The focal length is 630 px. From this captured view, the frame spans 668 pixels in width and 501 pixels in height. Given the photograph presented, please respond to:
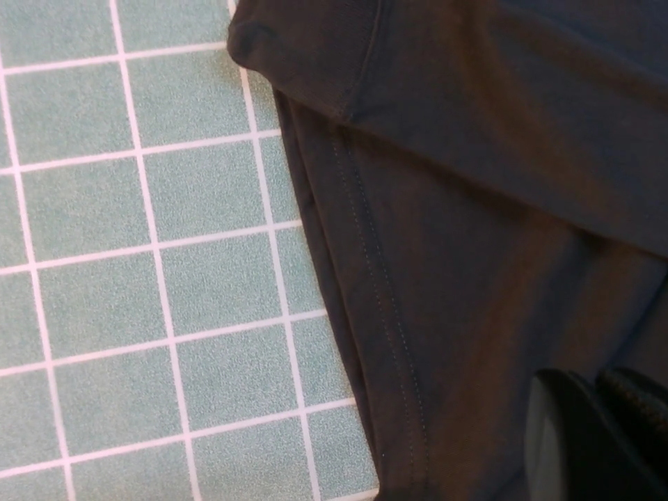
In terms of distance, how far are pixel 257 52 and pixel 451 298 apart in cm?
13.4

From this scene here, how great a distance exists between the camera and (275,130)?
269mm

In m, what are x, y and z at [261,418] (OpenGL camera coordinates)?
(-0.030, -0.070, -0.262)

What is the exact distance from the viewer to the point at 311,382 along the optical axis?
0.266 meters

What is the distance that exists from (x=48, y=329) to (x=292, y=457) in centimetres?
11.2

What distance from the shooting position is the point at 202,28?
267 mm

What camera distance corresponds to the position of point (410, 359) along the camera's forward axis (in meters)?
0.270

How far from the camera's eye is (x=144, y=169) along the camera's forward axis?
0.262 metres

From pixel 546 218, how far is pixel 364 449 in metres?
0.128

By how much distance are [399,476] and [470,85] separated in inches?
6.73

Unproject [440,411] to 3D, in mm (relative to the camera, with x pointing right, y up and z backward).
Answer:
(46, -69, -269)

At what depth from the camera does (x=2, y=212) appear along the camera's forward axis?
255mm

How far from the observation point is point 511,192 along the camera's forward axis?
0.901ft

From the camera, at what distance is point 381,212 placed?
270 millimetres
